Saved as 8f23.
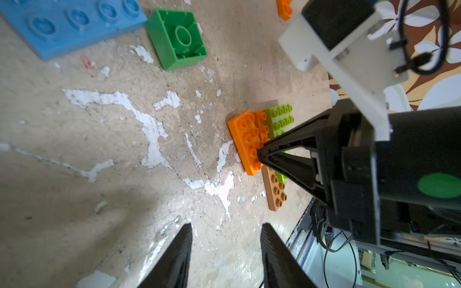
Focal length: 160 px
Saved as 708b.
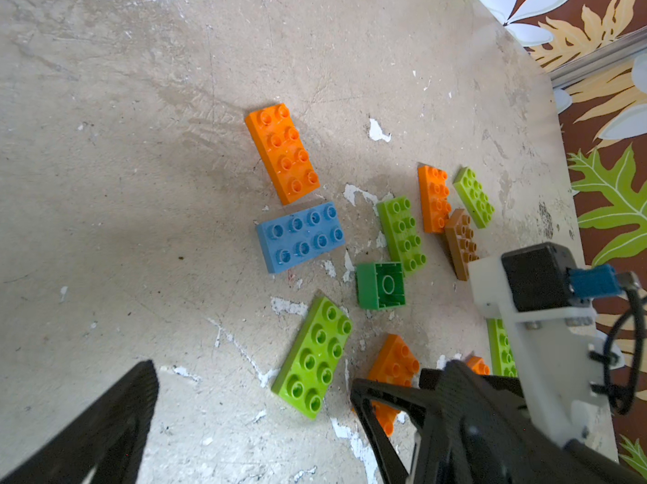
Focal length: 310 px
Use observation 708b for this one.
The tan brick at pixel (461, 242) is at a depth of 30.1 centimeters.
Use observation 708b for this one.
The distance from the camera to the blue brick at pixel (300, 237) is 20.9 centimeters.
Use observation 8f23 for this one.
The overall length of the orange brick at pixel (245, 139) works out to 6.4 centimeters.
